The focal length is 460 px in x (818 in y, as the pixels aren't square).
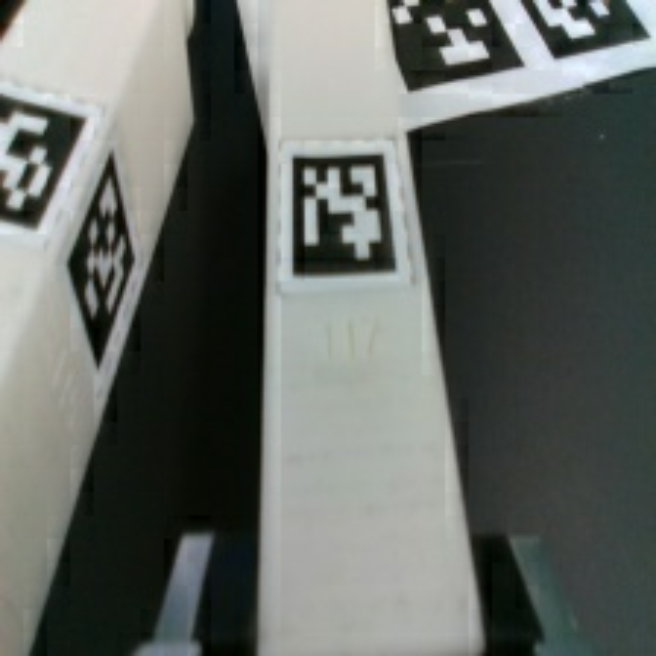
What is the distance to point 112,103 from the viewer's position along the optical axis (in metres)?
0.102

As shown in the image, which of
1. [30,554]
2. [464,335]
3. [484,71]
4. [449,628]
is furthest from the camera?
[484,71]

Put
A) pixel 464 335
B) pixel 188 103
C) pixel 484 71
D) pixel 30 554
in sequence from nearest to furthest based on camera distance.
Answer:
pixel 30 554
pixel 464 335
pixel 188 103
pixel 484 71

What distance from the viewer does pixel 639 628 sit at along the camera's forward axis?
0.317 ft

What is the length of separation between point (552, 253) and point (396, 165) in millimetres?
68

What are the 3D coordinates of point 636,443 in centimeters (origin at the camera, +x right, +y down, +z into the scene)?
(7.4, 1.7, 11.3)

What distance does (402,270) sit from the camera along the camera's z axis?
0.292 feet

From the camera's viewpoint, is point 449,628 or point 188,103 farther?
point 188,103

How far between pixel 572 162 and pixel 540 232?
0.085ft

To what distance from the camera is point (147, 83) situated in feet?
0.380

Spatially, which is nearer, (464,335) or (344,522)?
(344,522)

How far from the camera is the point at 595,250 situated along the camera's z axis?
13.7 centimetres

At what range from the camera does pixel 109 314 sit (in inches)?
4.21

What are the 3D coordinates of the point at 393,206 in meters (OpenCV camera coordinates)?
(0.012, -0.013, 0.089)

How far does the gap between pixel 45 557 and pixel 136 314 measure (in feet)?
0.131

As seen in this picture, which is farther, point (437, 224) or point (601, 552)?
point (437, 224)

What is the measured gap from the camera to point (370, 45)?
0.116 m

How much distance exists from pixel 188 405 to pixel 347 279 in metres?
0.047

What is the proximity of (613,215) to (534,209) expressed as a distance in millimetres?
25

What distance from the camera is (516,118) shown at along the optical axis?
6.26 inches

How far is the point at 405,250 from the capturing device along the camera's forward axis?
9.1 centimetres

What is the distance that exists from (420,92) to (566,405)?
78 mm

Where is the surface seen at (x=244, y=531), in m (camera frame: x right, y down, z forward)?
(-0.019, 0.025, 0.100)
